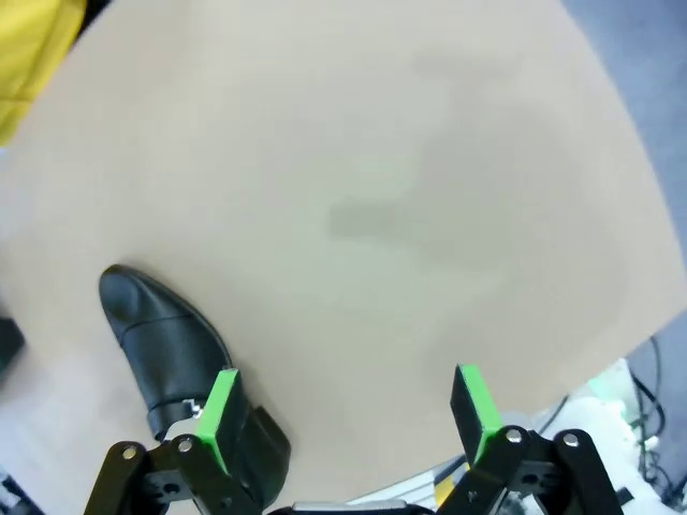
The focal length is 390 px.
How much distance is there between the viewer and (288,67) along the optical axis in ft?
0.94

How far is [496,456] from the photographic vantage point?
0.09 metres

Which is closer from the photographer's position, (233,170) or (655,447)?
(233,170)

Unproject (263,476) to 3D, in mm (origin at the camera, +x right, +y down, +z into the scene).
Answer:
(-73, 193, 317)

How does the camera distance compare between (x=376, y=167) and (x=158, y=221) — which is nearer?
(x=376, y=167)

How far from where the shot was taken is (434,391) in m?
0.35

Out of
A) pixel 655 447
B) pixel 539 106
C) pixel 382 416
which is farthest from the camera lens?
pixel 655 447

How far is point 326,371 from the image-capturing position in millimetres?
358

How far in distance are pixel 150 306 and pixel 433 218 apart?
10.24 inches

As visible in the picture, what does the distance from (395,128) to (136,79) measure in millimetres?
243

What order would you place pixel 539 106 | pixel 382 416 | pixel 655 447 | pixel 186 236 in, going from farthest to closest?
pixel 655 447, pixel 382 416, pixel 186 236, pixel 539 106

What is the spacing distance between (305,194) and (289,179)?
0.060 ft

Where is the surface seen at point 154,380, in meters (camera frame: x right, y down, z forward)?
(-0.169, 0.102, 0.309)

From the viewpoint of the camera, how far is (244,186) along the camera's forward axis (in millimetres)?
318

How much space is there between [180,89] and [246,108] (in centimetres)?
6.8

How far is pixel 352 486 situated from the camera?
398mm

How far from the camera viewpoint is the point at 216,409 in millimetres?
113

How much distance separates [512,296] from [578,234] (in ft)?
0.27

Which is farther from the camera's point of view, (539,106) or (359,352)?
(359,352)

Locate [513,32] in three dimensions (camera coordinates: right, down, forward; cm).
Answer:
(13.9, -19.1, 25.7)

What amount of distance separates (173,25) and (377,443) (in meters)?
0.46

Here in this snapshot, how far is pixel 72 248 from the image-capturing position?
1.166ft

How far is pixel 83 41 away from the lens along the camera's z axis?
0.953ft
